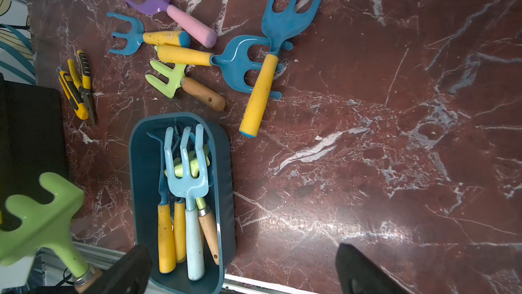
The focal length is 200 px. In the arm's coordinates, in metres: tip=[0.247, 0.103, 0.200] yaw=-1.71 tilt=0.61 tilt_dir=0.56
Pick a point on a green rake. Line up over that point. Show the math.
Green rake: pixel (27, 212)
Where the gripper would land: (301, 180)
Offset right in the image ≈ -0.234 m
Offset up in the image ≈ -0.017 m
Image right, in the arm's axes = (cos(yaw), sin(yaw)) = (cos(-1.71), sin(-1.71)) = (-0.139, -0.990)
Image up, in the arm's axes = (-sin(yaw), cos(yaw)) = (0.990, -0.139)
Move = offset right × image right + offset up × image up = -0.234 × (-0.139, -0.990) + (-0.017) × (0.990, -0.139) = (0.016, 0.234) m
Target = tip + move = (0.247, 0.103) + (0.016, 0.234) = (0.263, 0.337) m
Length of the move = √(0.016² + 0.234²) = 0.235 m
Lined up before moving (within 0.02 m)? 0.235 ≥ 0.02, so no
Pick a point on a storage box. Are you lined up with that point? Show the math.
Storage box: pixel (227, 181)
Where the gripper would land: (301, 180)
Offset right in the image ≈ -0.097 m
Offset up in the image ≈ -0.005 m
Image right, in the arm's axes = (cos(yaw), sin(yaw)) = (cos(-1.71), sin(-1.71)) = (-0.139, -0.990)
Image up, in the arm's axes = (-sin(yaw), cos(yaw)) = (0.990, -0.139)
Move = offset right × image right + offset up × image up = -0.097 × (-0.139, -0.990) + (-0.005) × (0.990, -0.139) = (0.009, 0.097) m
Target = tip + move = (0.247, 0.103) + (0.009, 0.097) = (0.256, 0.200) m
Length of the move = √(0.009² + 0.097²) = 0.097 m
Lined up (within 0.02 m)? 0.097 ≥ 0.02, so no
